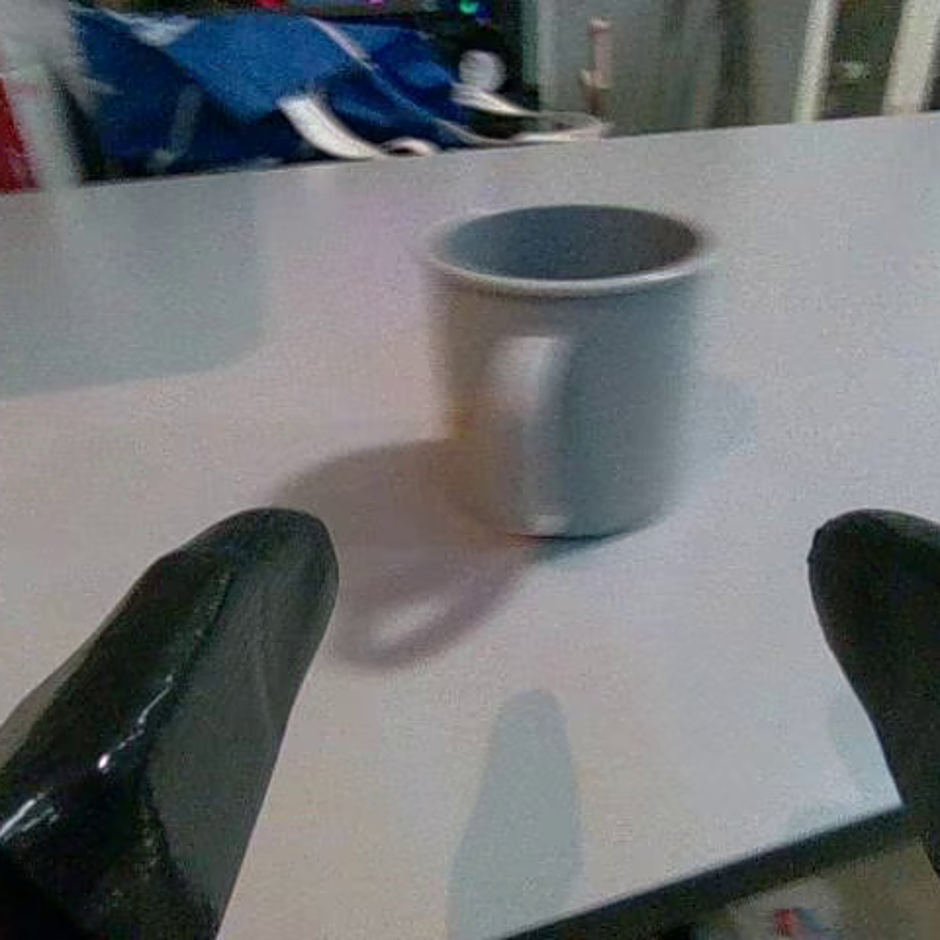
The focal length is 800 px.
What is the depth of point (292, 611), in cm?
8.7
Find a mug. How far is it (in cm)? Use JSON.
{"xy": [566, 302], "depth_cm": 19.5}
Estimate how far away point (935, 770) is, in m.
0.080
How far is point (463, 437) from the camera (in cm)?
23.0
